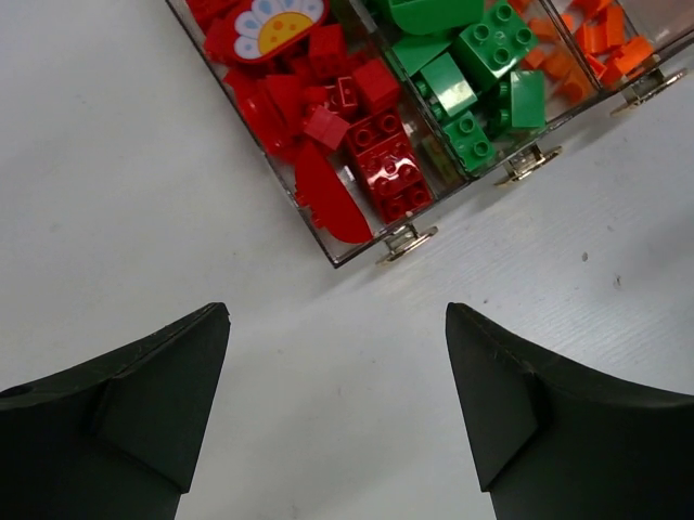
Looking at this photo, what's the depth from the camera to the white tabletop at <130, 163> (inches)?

10.5 inches

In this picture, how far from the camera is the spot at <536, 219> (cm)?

27.1 centimetres

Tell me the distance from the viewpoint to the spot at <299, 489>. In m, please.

0.275 metres

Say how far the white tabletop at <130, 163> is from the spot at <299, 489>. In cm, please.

23.6 centimetres

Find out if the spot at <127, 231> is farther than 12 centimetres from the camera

yes

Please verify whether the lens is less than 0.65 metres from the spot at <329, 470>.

yes

